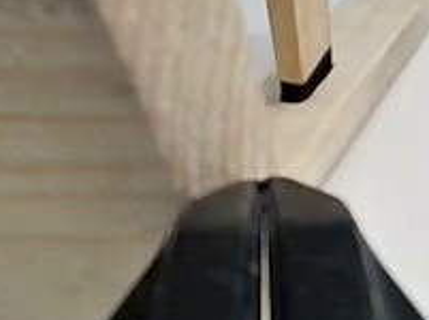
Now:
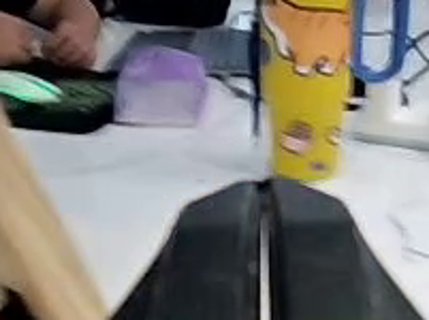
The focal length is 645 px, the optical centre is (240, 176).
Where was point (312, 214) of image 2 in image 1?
on the gripper
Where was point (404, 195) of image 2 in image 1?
out of view
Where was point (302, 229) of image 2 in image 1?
on the gripper
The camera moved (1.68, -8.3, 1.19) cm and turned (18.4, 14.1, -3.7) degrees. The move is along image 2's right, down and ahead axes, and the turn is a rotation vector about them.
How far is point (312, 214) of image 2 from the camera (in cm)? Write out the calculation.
In image 1: it moves with the camera, so can't triangulate
Estimated depth ~ 8.2 cm
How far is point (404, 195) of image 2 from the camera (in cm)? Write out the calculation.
In image 1: out of view, so can't triangulate
Estimated depth ~ 57.4 cm
